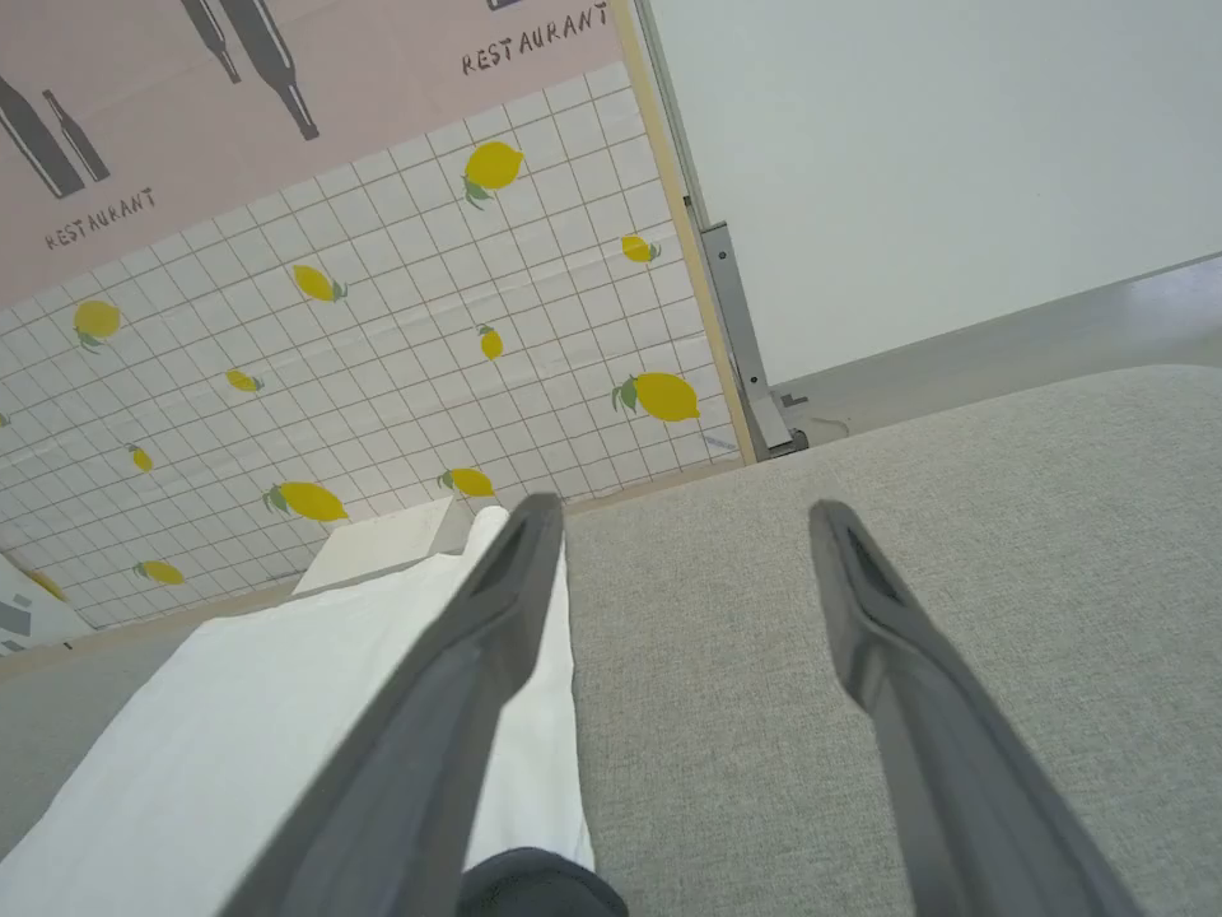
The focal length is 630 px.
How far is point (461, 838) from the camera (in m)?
0.070
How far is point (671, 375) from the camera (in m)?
0.900
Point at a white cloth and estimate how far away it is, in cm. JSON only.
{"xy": [208, 755], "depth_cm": 33.9}
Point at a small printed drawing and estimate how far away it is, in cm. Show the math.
Position in the image: (666, 396)
Opposite edges: (612, 397), (696, 397)
Span in pixels = 696 - 612 = 84 px
Real span ~ 12.3 cm
Depth = focal length * real span / span in pixels = 630 * 12.3 / 84 = 92.2 cm
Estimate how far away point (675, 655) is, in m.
0.298
